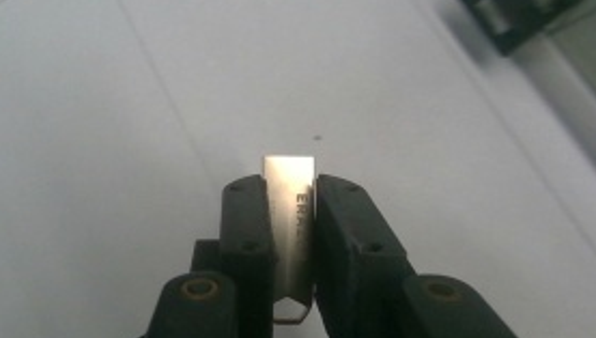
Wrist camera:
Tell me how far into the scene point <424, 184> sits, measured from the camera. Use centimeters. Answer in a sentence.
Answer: It's about 15.3 cm away.
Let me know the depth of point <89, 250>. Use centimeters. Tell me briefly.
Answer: Close to 14.7 cm.
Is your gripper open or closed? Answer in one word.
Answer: Closed
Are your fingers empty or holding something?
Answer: Holding a small item
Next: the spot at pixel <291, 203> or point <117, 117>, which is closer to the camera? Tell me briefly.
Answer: Going with the spot at pixel <291, 203>.
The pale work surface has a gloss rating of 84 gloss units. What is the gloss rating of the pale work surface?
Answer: 84 gloss units
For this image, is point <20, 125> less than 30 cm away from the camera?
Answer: Yes.
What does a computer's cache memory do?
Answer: It keeps frequently used data close at hand so the processor can get to it faster.
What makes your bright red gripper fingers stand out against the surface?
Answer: My gripper fingers are black, not bright red, and they stand out because the surface is pale.
